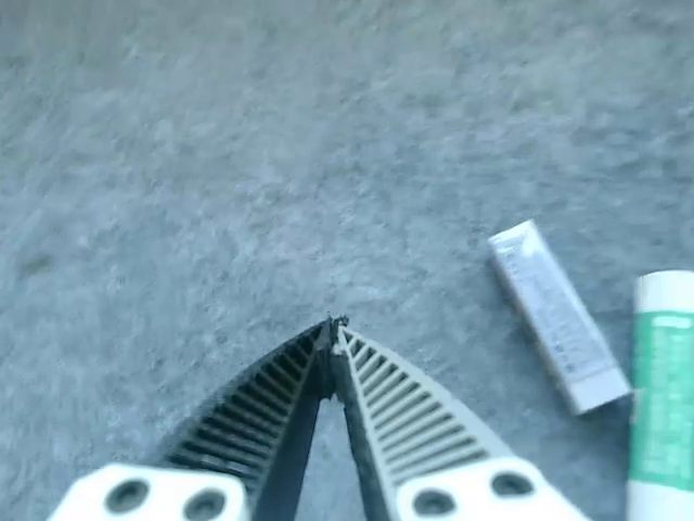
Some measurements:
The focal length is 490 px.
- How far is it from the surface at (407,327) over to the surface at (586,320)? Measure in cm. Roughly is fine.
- 6 cm.
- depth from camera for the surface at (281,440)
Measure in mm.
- 90 mm.
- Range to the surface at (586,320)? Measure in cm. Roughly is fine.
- 15 cm.
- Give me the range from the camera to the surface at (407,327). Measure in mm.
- 171 mm.
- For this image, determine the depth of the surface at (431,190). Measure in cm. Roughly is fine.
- 19 cm.
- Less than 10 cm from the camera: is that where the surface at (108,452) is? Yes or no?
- No.
